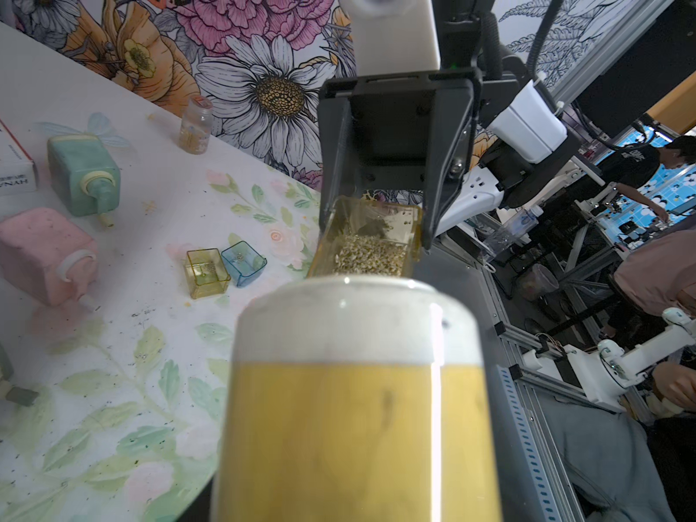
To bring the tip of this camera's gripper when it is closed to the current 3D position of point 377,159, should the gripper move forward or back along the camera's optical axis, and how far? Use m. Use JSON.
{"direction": "forward", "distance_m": 0.104}

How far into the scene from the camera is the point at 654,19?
54.9 cm

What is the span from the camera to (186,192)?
527 mm

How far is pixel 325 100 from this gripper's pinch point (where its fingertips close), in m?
0.159

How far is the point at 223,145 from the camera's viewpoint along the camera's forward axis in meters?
0.645

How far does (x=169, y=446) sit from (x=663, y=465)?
42.46 inches

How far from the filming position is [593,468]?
2.347ft

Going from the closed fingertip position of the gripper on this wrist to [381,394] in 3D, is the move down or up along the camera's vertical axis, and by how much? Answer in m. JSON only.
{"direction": "up", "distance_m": 0.025}

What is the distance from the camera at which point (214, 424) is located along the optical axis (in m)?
0.352

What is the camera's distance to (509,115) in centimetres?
31.5

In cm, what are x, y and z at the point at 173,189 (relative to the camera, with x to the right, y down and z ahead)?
(-30.1, -11.6, 51.5)

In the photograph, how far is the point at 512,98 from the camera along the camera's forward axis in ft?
0.849

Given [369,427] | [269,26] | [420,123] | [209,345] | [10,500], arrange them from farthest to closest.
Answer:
1. [269,26]
2. [209,345]
3. [10,500]
4. [420,123]
5. [369,427]

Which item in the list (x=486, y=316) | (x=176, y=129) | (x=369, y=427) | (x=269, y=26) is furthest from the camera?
(x=486, y=316)

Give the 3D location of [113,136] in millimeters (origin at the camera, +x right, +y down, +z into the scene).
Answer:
(-405, -202, 515)

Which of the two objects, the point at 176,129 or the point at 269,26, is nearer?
the point at 269,26

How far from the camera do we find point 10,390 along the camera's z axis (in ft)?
0.881

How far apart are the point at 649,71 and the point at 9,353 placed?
1.114 metres

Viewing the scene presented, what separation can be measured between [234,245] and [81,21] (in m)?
0.542

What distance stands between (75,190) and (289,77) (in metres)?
0.426

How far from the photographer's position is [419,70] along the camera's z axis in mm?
173

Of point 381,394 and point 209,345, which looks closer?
point 381,394

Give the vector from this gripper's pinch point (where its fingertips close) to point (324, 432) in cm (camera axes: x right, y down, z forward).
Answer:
(-0.7, -1.9, -4.3)

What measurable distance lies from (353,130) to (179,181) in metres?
0.466

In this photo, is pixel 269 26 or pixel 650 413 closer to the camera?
pixel 269 26

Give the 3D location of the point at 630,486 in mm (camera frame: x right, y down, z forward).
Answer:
(683, 508, 702)

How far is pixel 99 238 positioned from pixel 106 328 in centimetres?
12.9
